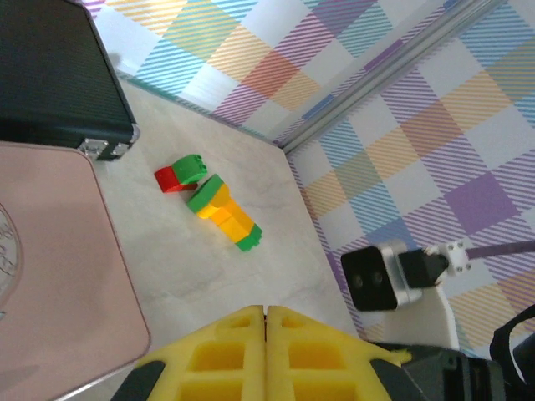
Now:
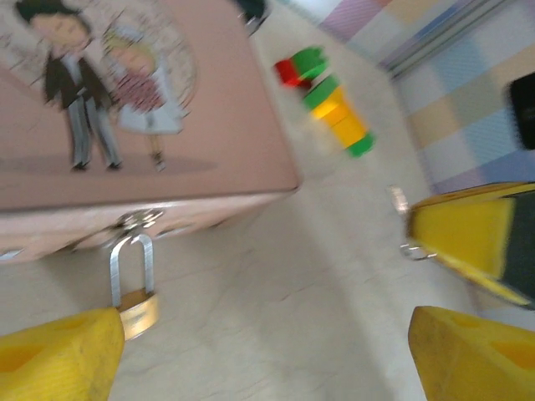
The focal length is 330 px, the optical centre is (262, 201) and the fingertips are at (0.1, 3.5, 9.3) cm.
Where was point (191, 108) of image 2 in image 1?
[8, 308]
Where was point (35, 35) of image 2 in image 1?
out of view
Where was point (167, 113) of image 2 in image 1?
out of view
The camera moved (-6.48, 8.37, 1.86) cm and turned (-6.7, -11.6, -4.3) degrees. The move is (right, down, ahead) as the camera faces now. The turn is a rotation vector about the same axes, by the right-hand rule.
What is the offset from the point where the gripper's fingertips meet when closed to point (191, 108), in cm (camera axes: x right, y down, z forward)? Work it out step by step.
Same point in image 1: (8, 308)
Lens distortion: small
With the camera's turn undone = (8, 308) rotated by (6.7, 11.6, 4.3) degrees = (101, 243)
Shift in y = 243 − 108 = 135 px
Pixels from centre = 243 − 201 = 42 px
Depth = (focal length × move down − pixels from centre × move ahead) ÷ shift = (330 × 8.37 − 42 × 1.86) ÷ 135 = (2762.1 − 78.12) ÷ 135 = 2683.98 ÷ 135 = 19.9 cm
Right of the camera = (x − centre x) × depth ÷ focal length = (191 − 262) × 19.9 ÷ 330 = -4.3 cm
Down from the camera = (y − centre y) × depth ÷ focal length = (108 − 201) × 19.9 ÷ 330 = -5.6 cm
From the fingertips = (right, down, depth) − fingertips = (-4.3, -5.6, 19.9) − (0.1, 3.5, 9.3) = (-4.4, -9.1, 10.6) cm
Between the fingers? no
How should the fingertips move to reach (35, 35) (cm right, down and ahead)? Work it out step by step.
Same point in image 1: out of view, so can't triangulate
Depth by eye ≈ 15.2 cm
Right of the camera ≈ -10.6 cm
Down from the camera ≈ -7.8 cm
From the fingertips = (right, down, depth) − fingertips = (-10.6, -7.8, 15.2) − (0.1, 3.5, 9.3) = (-10.7, -11.3, 5.9) cm
Between the fingers? no
